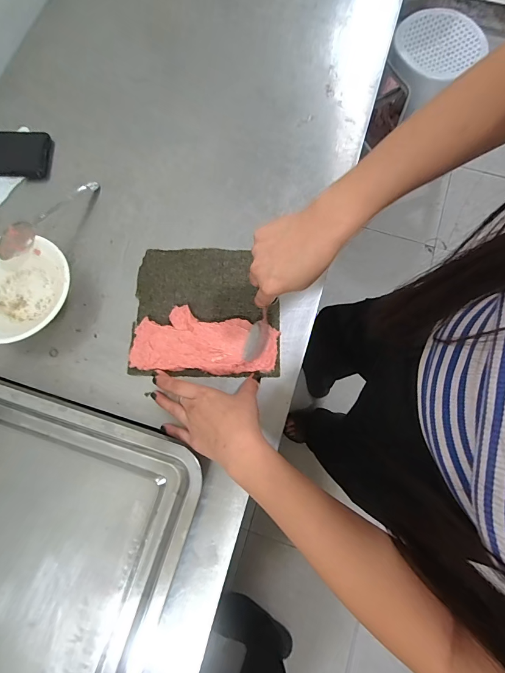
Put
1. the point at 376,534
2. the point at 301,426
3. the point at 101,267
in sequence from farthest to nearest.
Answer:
1. the point at 301,426
2. the point at 101,267
3. the point at 376,534

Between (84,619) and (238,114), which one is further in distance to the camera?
(238,114)

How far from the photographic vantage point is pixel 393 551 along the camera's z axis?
280 millimetres

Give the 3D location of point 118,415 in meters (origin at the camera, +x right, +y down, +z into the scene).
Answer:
(-0.169, 0.100, 0.437)

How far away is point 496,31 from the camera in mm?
1693

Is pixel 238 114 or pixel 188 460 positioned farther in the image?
pixel 238 114

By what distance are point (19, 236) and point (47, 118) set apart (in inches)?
9.45

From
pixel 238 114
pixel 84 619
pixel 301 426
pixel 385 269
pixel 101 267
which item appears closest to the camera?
pixel 84 619

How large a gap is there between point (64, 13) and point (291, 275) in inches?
26.39

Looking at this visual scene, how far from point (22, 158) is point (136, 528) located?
1.819ft

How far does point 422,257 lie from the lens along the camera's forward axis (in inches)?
55.10

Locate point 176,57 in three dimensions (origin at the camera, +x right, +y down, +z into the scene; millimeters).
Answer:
(-124, -457, 564)

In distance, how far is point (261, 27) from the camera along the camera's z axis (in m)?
0.586

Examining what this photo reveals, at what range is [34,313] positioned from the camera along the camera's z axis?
0.455 metres

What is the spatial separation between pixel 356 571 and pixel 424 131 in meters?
0.356

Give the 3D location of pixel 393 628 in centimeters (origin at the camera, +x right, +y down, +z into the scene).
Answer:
(10.2, 21.2, 25.5)

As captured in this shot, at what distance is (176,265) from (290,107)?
12.57 inches

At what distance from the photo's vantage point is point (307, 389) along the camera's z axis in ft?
4.053

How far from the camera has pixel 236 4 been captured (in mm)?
593

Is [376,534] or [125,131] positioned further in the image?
[125,131]

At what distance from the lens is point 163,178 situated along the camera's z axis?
0.526m

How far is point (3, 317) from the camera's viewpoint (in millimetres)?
455

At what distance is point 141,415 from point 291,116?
504mm
